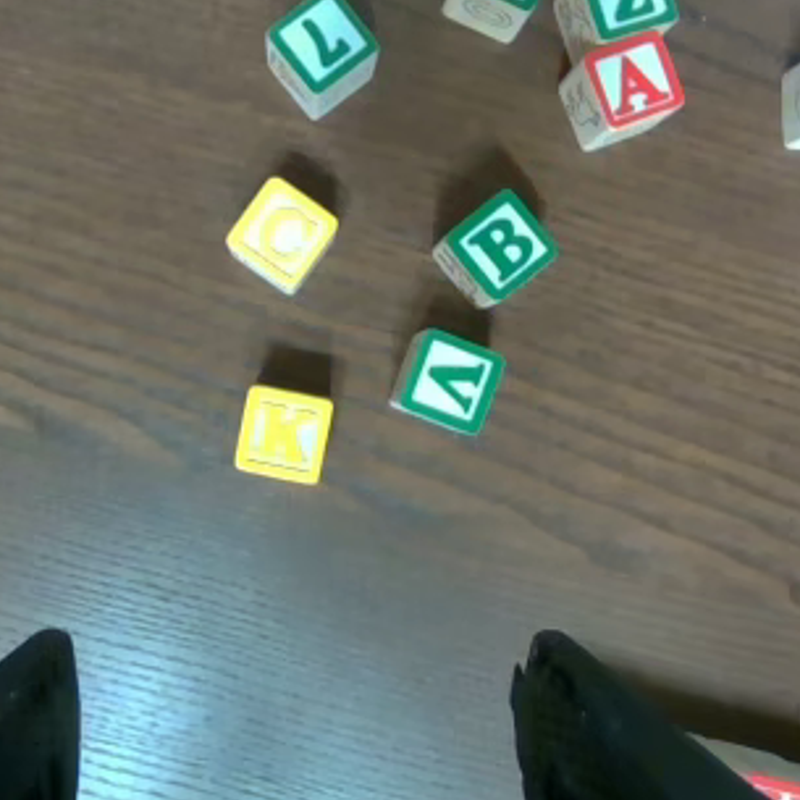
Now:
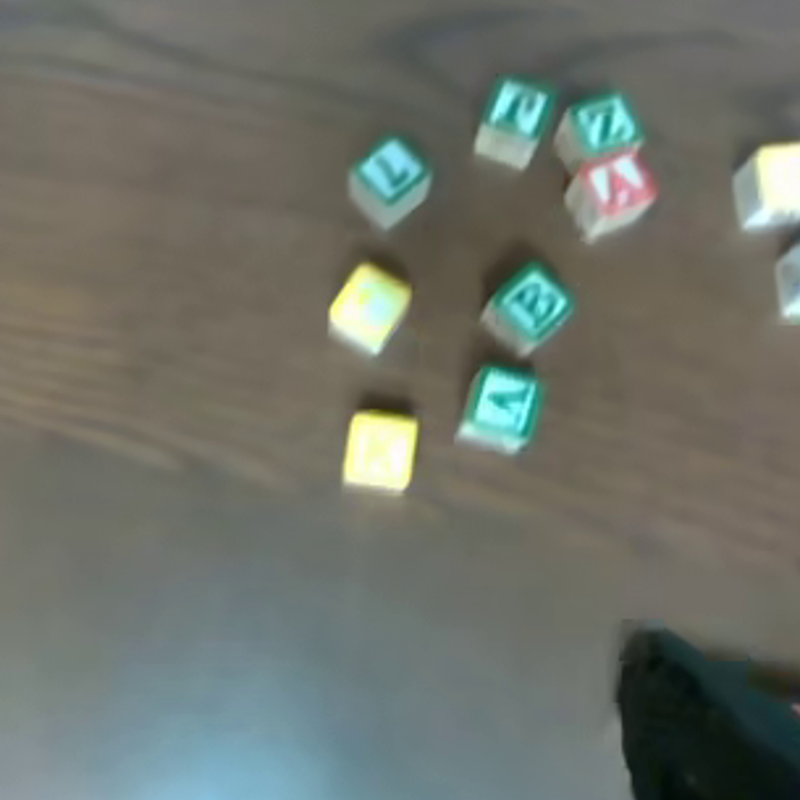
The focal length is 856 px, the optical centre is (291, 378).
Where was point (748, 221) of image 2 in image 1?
[797, 141]
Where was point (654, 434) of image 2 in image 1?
[637, 417]
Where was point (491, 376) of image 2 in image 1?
[436, 345]
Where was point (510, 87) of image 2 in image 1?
out of view
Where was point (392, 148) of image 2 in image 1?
[327, 7]
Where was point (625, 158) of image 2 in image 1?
[647, 45]
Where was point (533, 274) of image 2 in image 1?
[505, 206]
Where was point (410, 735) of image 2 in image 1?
[302, 767]
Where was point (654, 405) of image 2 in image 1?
[641, 380]
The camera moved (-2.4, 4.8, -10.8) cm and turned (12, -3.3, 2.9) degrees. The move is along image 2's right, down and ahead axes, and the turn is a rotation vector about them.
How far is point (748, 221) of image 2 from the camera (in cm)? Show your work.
Match in image 1: (797, 141)
Lens distortion: small
Corrected for the turn = (797, 141) rotated by (-12, 3.3, -2.9) degrees = (836, 295)
Parallax in x = 836 - 748 = 88 px
Pixels from centre = 836 - 291 = 545 px
Depth = (focal length · move right - pixels from centre · move ahead) / parallax = (856 · (-2.4) - 545 · (-10.8)) / 88 = (-2054.4 - (-5886)) / 88 = 3831.6 / 88 = 43.5 cm
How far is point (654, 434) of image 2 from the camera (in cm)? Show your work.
Match in image 1: (637, 417)
Lens distortion: small
Corrected for the turn = (637, 417) rotated by (-12, 3.3, -2.9) degrees = (714, 584)
Parallax in y = 584 - 434 = 150 px
Pixels from centre = 584 - 378 = 206 px
Depth = (focal length · move down - pixels from centre · move ahead) / parallax = (856 · 4.8 - 206 · (-10.8)) / 150 = (4108.8 - (-2224.8)) / 150 = 6333.6 / 150 = 42.2 cm
